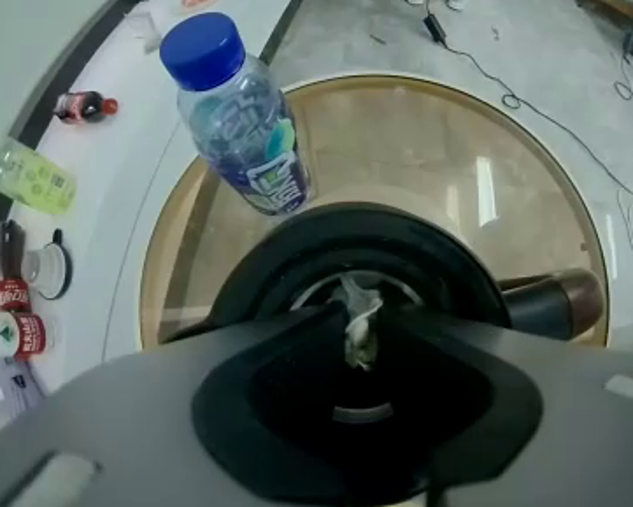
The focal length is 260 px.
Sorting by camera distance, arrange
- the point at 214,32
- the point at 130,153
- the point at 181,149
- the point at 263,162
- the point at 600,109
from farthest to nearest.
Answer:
the point at 600,109 > the point at 181,149 > the point at 130,153 > the point at 263,162 > the point at 214,32

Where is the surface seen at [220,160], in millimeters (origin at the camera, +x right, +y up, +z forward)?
(-63, 56, 160)

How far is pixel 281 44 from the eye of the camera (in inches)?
33.68

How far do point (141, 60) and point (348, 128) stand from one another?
48.5 centimetres

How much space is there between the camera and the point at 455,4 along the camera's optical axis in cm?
81.4

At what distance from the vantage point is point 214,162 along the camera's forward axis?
0.537ft

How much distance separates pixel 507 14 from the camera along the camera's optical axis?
0.814m

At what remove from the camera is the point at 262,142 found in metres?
0.148

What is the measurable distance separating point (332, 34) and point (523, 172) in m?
0.996

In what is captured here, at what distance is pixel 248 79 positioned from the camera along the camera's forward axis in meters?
0.118

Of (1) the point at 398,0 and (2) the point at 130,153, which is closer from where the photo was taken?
(2) the point at 130,153

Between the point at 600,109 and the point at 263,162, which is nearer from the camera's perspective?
the point at 263,162

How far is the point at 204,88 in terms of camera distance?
0.361 feet

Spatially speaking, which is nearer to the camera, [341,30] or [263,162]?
[263,162]

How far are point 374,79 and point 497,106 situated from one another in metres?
0.191

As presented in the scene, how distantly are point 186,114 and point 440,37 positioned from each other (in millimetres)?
1193

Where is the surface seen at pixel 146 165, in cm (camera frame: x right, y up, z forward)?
(-32.2, 14.5, 44.4)

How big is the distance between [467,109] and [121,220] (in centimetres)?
59.5

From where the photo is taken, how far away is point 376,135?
34.0 cm

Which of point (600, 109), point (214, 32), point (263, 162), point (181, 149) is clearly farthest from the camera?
point (600, 109)

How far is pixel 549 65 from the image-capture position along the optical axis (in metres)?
0.759

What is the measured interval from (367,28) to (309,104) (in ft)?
3.026

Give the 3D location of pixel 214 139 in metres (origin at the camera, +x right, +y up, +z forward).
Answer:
(-0.061, 0.063, 0.142)
